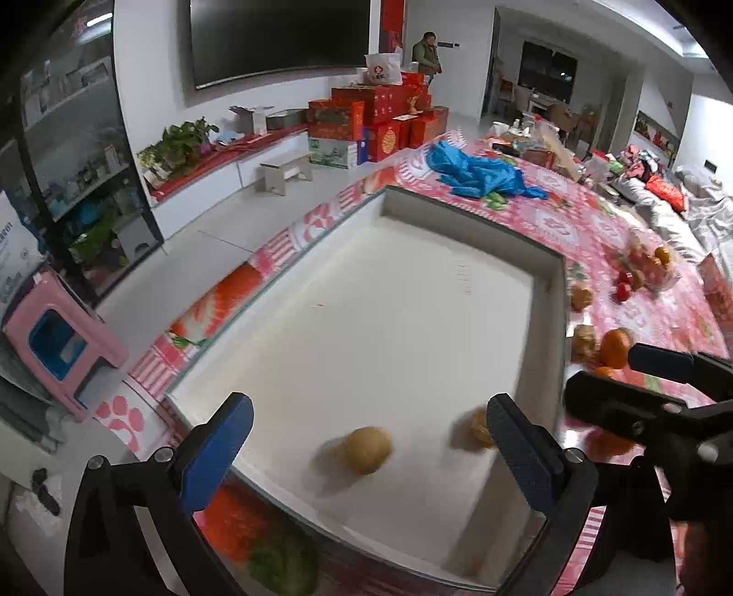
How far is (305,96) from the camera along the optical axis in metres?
1.690

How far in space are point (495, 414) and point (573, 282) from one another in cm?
26.0

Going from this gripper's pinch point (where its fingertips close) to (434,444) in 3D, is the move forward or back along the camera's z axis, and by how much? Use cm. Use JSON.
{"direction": "forward", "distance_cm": 2.4}

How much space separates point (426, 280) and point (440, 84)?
4.589 m

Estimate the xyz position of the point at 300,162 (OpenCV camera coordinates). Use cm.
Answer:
(-42.5, -93.4, 153.9)

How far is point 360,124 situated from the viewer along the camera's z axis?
1536 millimetres

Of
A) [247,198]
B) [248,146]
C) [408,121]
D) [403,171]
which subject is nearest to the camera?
[403,171]

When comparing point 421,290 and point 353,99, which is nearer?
point 421,290

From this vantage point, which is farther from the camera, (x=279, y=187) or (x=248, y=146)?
(x=279, y=187)

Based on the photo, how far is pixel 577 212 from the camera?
1.305 ft

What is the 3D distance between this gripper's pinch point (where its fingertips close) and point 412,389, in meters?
0.058

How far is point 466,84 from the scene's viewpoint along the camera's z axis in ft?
9.881

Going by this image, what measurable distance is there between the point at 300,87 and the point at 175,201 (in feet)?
4.455

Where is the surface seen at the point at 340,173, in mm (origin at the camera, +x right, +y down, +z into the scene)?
(-188, -922, 1688)

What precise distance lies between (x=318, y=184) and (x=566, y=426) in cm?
170.2

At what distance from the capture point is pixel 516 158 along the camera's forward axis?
533 millimetres

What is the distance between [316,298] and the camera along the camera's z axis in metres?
0.225

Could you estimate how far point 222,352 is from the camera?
0.546 ft

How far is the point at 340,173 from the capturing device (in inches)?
66.44

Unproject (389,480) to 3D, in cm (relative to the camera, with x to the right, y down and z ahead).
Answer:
(1.2, 9.4, 14.0)

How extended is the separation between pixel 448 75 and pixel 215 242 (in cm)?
414.9

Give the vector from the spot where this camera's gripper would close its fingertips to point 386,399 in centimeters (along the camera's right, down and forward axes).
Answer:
(1.1, 1.9, 4.3)

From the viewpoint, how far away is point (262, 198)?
56.59 inches

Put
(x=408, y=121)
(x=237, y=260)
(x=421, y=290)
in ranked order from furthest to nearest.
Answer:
1. (x=408, y=121)
2. (x=237, y=260)
3. (x=421, y=290)

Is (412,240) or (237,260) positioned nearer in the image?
(412,240)

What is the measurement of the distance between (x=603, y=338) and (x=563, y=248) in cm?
16.5

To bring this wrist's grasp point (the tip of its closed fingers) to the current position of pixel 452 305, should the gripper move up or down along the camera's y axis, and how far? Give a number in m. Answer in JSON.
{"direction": "up", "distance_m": 0.042}
